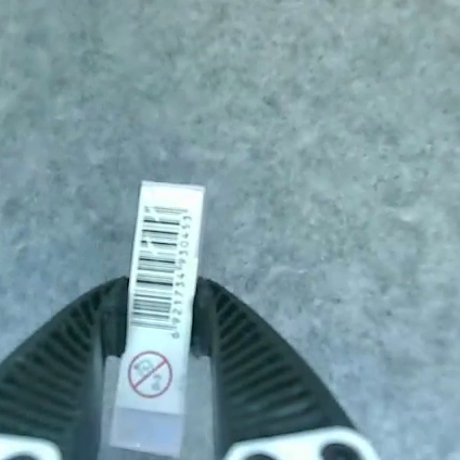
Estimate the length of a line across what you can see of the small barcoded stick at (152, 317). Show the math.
True span ≈ 1.6 cm
Opposite edges: (127, 315), (191, 321)
Span in pixels = √((191 - 127)² + (321 - 315)²) = 64 px
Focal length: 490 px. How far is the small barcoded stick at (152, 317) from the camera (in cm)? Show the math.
Depth = focal length · true span / span in pixels = 490 · 1.6 / 64 = 12.2 cm
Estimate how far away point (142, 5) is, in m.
0.170
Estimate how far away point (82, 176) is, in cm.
16.4
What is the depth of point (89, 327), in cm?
10.9
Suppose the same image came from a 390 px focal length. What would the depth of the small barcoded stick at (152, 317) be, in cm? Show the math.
Depth = focal length · true span / span in pixels = 390 · 1.6 / 64 = 9.8 cm
